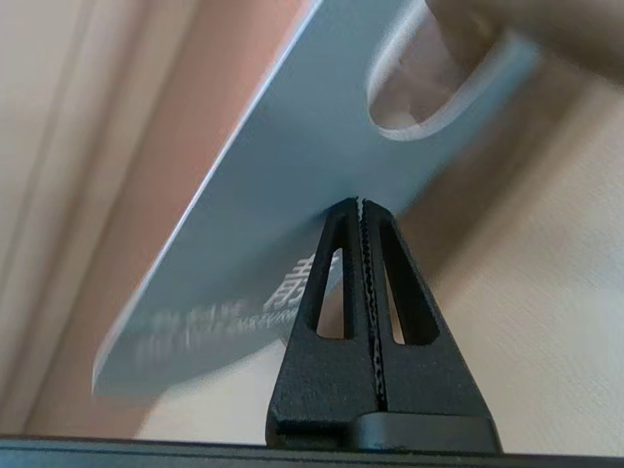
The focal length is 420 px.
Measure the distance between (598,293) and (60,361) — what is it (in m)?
0.782

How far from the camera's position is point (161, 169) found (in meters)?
0.496

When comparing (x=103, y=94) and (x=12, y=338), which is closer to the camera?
(x=103, y=94)

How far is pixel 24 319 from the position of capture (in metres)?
0.577

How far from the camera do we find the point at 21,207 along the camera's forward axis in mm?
462

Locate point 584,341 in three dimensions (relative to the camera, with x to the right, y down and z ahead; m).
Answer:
(0.088, 0.035, 0.133)

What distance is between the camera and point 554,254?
14.0 cm

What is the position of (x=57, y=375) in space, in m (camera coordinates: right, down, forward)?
(-0.427, 0.237, 0.704)

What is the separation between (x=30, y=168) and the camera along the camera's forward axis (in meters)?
0.442

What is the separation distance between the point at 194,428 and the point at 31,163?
1.105 ft

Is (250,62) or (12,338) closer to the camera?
(250,62)

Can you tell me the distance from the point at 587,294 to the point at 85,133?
0.491 meters

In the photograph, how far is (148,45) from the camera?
474 mm

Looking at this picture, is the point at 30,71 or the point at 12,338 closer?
the point at 30,71

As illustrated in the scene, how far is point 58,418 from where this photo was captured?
677 millimetres

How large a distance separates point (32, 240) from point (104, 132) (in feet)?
0.498

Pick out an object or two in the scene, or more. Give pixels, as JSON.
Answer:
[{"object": "beige lever", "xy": [583, 39]}]

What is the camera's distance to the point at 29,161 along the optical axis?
0.437m
